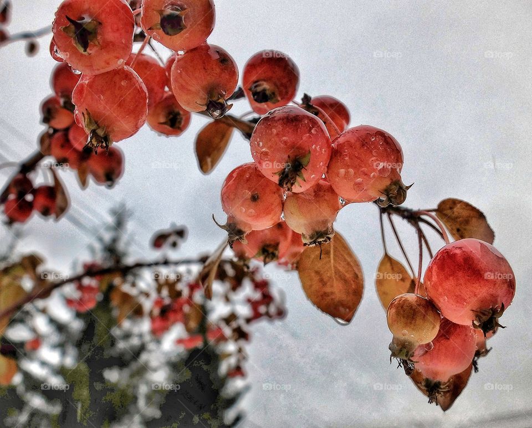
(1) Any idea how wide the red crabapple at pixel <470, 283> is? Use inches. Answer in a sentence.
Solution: The width across the red crabapple at pixel <470, 283> works out to 0.8 in.
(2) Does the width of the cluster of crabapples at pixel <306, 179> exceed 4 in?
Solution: No.
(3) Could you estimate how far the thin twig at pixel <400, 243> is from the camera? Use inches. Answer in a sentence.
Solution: From the lens, the thin twig at pixel <400, 243> is about 6.4 in away.
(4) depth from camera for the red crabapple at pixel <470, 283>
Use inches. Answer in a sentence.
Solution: The red crabapple at pixel <470, 283> appears at a camera distance of 4.8 in.
